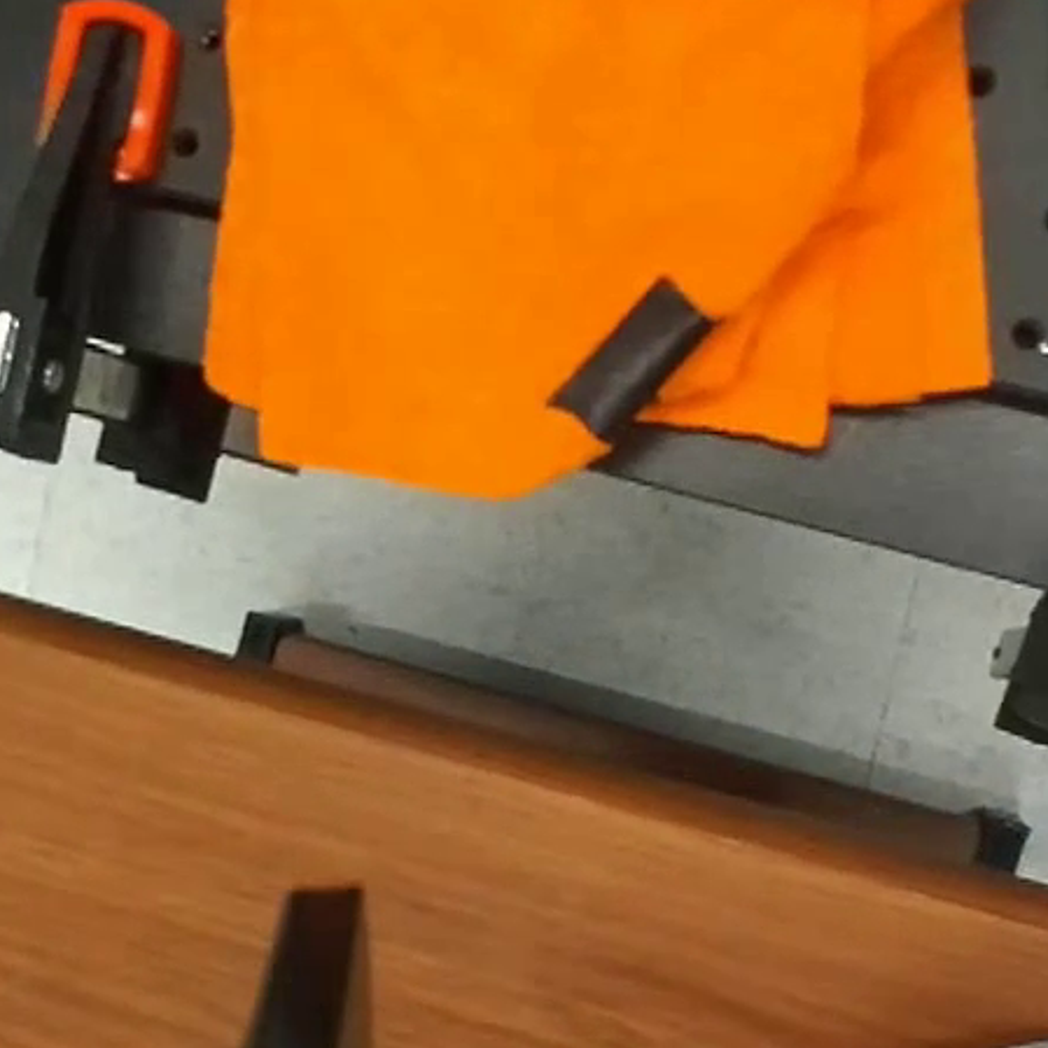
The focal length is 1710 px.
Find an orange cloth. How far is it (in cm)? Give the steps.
Location: (570, 108)
Opposite edges: (225, 206), (976, 206)
Size in pixels = 976 - 225 = 751 px
True size ≈ 17.0 cm
Depth = focal length × true size / size in pixels = 1710 × 17.0 / 751 = 38.7 cm
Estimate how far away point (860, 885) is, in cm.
40.4
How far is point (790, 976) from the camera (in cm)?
41.0
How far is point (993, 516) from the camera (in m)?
0.397
